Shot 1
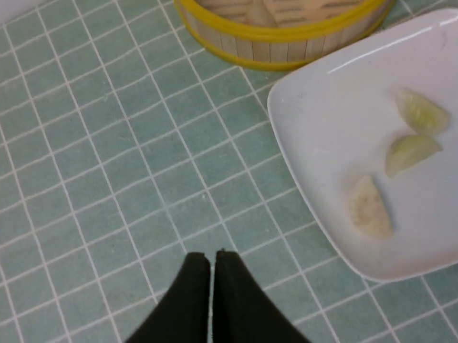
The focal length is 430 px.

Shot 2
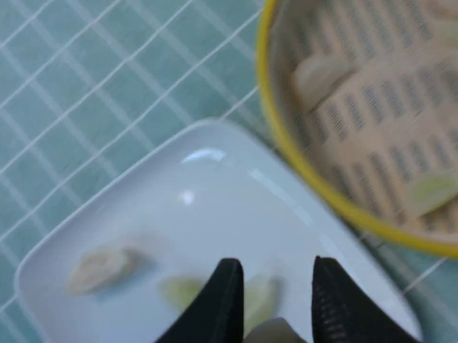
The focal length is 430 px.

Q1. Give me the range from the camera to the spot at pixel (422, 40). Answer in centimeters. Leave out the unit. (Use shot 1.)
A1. 45.6

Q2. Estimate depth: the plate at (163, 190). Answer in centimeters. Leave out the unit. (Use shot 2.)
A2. 36.1

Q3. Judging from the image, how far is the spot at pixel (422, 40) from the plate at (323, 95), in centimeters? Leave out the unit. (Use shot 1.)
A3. 11.2

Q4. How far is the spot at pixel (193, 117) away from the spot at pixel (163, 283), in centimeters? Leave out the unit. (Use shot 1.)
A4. 18.1

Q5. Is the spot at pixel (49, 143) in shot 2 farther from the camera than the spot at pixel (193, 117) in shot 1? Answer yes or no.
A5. No.

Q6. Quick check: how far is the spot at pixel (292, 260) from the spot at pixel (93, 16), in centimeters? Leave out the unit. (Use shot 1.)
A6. 38.1

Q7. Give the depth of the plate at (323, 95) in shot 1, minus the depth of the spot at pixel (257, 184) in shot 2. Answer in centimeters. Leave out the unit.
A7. 11.8

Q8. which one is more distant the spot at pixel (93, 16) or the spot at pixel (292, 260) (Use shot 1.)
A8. spot at pixel (93, 16)

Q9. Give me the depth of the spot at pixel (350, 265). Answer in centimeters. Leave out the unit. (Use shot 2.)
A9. 30.7

